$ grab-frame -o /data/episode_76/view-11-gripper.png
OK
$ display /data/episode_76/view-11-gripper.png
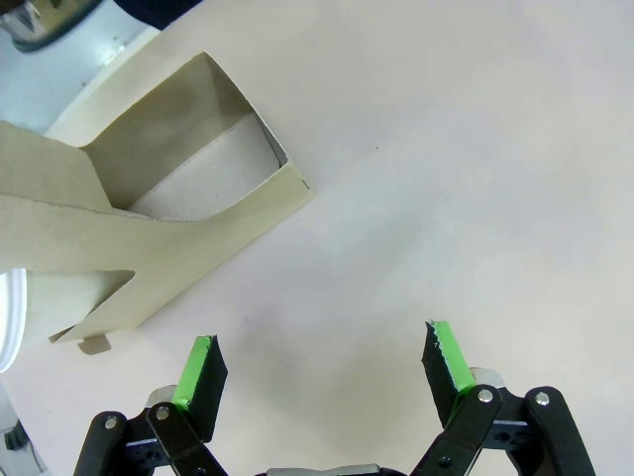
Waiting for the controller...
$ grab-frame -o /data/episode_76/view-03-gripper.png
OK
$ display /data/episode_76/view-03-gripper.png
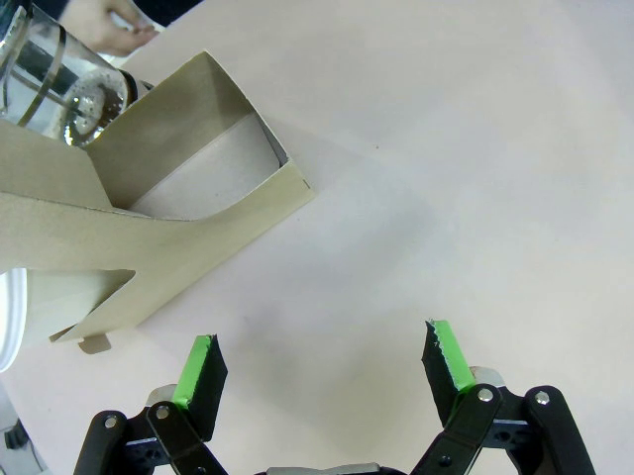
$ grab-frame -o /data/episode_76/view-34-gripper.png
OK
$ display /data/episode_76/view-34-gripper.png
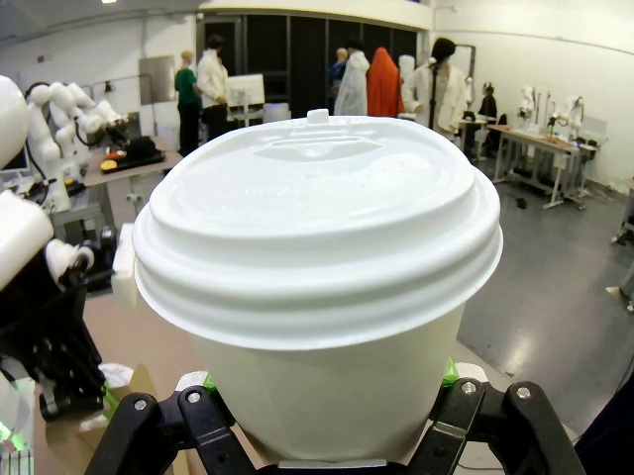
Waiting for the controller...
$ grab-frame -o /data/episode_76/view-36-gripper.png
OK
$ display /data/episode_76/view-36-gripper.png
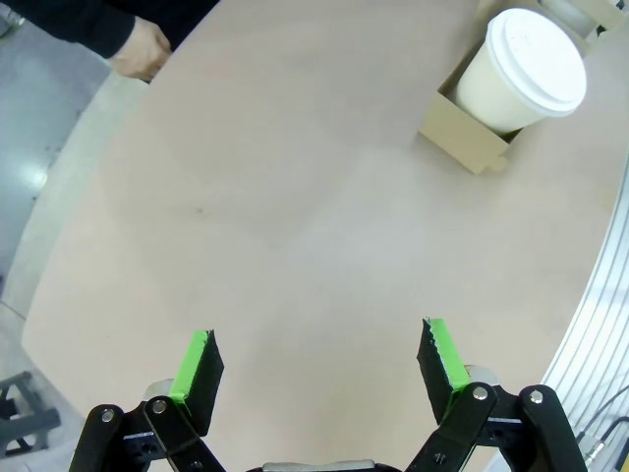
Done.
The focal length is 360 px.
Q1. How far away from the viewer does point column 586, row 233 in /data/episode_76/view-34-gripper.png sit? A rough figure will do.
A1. 3175 millimeters

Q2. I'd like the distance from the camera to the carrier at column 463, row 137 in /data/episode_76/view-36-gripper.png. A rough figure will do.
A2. 318 millimeters

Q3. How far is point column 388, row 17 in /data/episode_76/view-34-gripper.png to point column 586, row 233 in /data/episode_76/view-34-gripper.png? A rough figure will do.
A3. 5417 millimeters

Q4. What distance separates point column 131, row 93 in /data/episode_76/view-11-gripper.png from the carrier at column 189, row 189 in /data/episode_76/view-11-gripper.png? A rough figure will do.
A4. 122 millimeters

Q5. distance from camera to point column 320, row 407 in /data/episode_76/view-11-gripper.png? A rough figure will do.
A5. 238 millimeters

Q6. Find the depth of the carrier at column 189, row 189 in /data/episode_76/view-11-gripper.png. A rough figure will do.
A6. 263 millimeters

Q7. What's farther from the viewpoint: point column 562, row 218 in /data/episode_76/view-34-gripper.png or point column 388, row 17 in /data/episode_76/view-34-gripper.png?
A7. point column 388, row 17 in /data/episode_76/view-34-gripper.png

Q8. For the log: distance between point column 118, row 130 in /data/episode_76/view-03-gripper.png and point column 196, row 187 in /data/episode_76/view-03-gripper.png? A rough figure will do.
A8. 86 millimeters

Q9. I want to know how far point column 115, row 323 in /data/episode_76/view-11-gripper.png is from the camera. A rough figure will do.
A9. 227 millimeters

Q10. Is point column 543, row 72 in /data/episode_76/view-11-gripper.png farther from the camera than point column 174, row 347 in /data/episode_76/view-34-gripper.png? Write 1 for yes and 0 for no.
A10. 0

